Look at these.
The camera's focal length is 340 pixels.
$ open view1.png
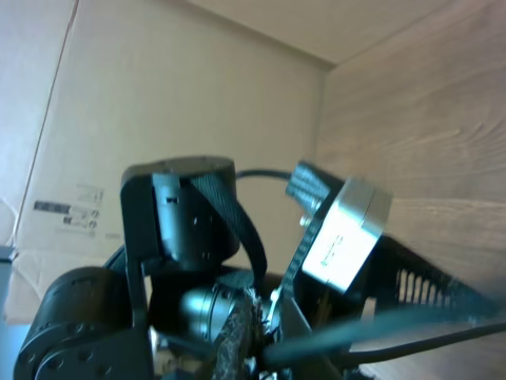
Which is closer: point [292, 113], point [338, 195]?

Point [338, 195].

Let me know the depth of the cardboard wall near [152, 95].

~851 mm.

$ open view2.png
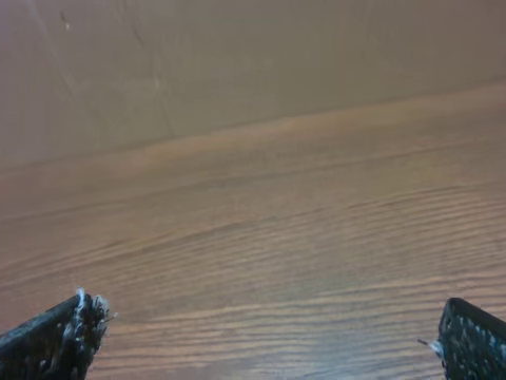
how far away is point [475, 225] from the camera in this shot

~360 mm.

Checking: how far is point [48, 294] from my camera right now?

~416 mm.

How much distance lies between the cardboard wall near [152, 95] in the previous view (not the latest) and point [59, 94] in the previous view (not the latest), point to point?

~197 mm.

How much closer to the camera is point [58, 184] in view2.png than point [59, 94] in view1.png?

175 mm.

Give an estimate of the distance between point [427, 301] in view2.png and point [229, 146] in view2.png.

~392 mm.

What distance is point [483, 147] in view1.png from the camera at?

~508 mm.

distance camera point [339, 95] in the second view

~608 mm.

